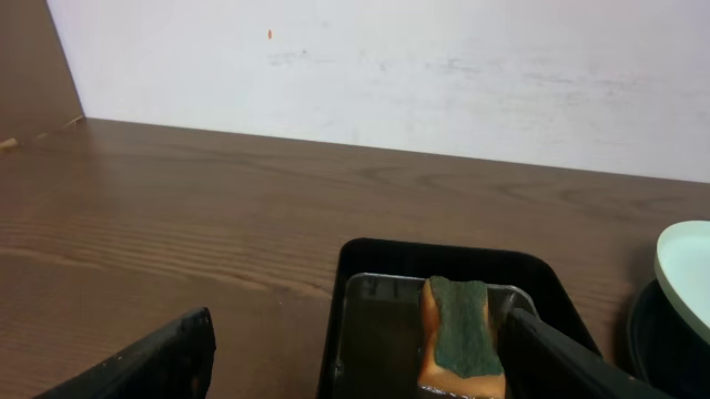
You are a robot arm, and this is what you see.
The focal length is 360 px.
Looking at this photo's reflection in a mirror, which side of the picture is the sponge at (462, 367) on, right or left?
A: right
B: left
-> B
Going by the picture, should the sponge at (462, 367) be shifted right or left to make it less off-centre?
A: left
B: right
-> A
